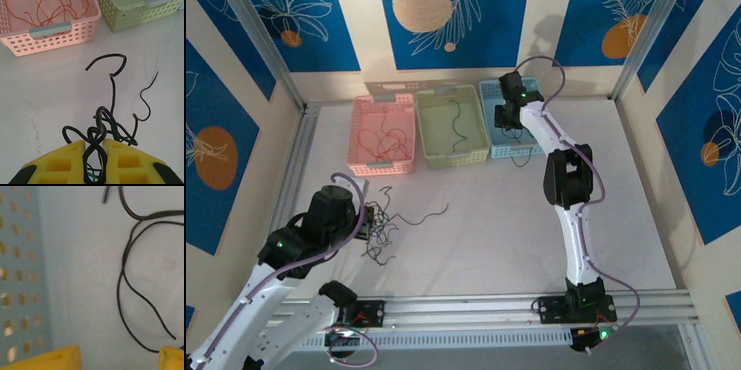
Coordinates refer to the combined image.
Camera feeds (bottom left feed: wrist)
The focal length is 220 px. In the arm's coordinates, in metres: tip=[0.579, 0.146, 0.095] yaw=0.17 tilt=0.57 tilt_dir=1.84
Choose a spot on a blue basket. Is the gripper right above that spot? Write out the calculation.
Blue basket: at (1, 256)
Spot straight below the gripper: (125, 332)
Error right in the image ≈ -0.066 m
Error up in the image ≈ 0.048 m
Image right, in the arm's axes = (cos(yaw), sin(yaw)) = (cos(0.17), sin(0.17)) = (0.986, 0.169)
Image up, in the arm's axes = (-sin(yaw), cos(yaw)) = (-0.169, 0.986)
Move = error right × image right + error up × image up = -0.066 × (0.986, 0.169) + 0.048 × (-0.169, 0.986) = (-0.073, 0.036) m
Goal = tip + move = (0.579, 0.146) + (-0.073, 0.036) = (0.506, 0.182) m
Length of the move = √((-0.073)² + 0.036²) = 0.081 m
Lined up (within 0.02 m)? 0.081 ≥ 0.02, so no
